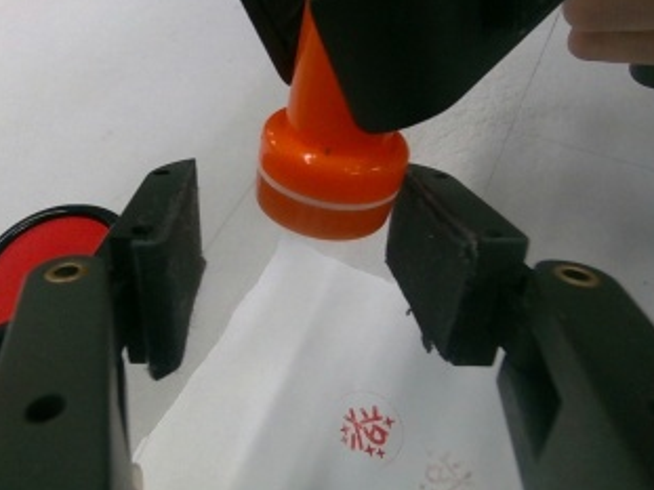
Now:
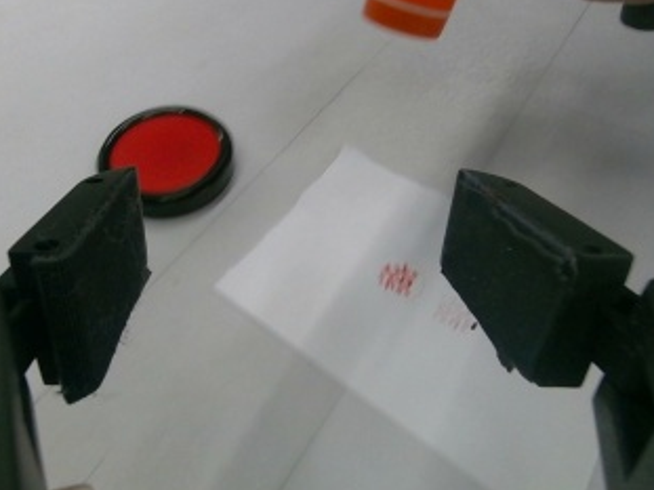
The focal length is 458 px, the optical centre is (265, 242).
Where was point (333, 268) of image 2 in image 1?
[280, 422]
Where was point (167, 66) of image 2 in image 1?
[66, 141]
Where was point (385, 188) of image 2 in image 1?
[341, 288]
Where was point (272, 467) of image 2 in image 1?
out of view
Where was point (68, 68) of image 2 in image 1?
out of view
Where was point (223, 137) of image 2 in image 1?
hidden
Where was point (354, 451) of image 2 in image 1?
out of view
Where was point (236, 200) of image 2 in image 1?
hidden
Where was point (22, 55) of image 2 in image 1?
out of view
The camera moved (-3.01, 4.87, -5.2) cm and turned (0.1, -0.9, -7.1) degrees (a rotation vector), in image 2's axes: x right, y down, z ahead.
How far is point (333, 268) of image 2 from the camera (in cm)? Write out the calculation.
Same point in image 1: (280, 422)
Lens distortion: small
Without the rotation = (280, 422) rotated by (-0.1, 0.9, 7.1) degrees = (265, 424)
Shift in y = 424 - 268 = 156 px
Pixels from centre = 424 - 242 = 182 px
Depth = (focal length * move down - pixels from centre * move ahead) / shift = (458 * 4.87 - 182 * (-5.2)) / 156 = (2230.46 - (-946.4)) / 156 = 3176.86 / 156 = 20.4 cm
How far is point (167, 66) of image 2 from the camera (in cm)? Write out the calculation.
Same point in image 1: (66, 141)
Lens distortion: small
Without the rotation = (66, 141) rotated by (-0.1, 0.9, 7.1) degrees = (88, 119)
Shift in x = 88 - 167 = -79 px
Pixels from centre = 88 - 265 = -177 px
Depth = (focal length * move right - pixels from centre * move ahead) / shift = (458 * (-3.01) - (-177) * (-5.2)) / (-79) = (-1378.58 - 920.4) / (-79) = -2298.98 / (-79) = 29.1 cm
